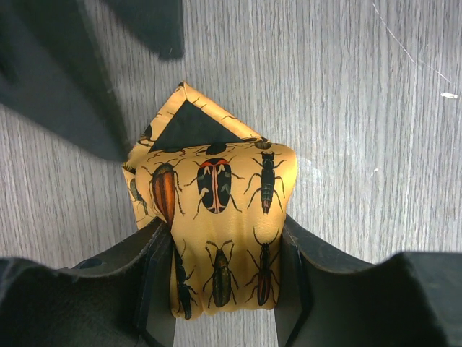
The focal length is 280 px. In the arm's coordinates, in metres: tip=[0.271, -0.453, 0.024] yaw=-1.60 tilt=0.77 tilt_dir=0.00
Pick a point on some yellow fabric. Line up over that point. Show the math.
Yellow fabric: at (169, 183)
Spot straight below the gripper: (225, 209)
Gap right in the image ≈ -0.019 m
Gap up in the image ≈ 0.020 m
Image right, in the arm's axes = (cos(yaw), sin(yaw)) = (cos(-1.60), sin(-1.60)) = (-0.029, -1.000)
Image up, in the arm's axes = (-sin(yaw), cos(yaw)) = (1.000, -0.029)
Move = gap right * image right + gap up * image up = -0.019 * (-0.029, -1.000) + 0.020 * (1.000, -0.029) = (0.021, 0.018) m
New position = tip + move = (0.271, -0.453) + (0.021, 0.018) = (0.292, -0.435) m
Distance to move = sqrt(0.021^2 + 0.018^2) = 0.028 m
Already lined up (within 0.02 m)? 0.028 >= 0.02, so no
